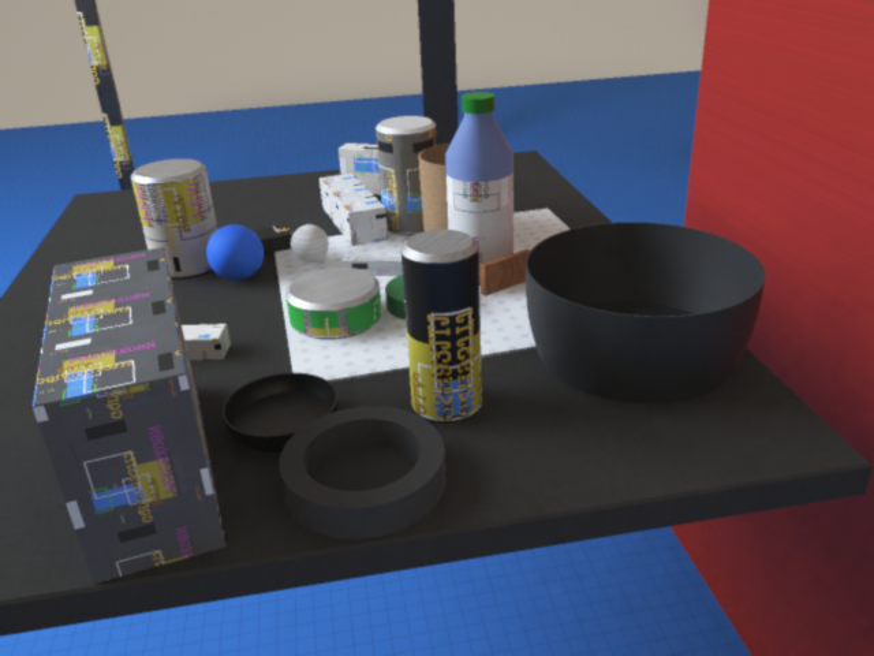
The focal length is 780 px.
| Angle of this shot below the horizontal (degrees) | 28 deg |
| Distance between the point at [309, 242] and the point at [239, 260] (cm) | 7.5 centimetres |
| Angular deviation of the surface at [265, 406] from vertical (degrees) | 90 deg |
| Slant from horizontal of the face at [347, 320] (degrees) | 90 deg |
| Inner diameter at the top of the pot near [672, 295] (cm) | 17.7 centimetres |
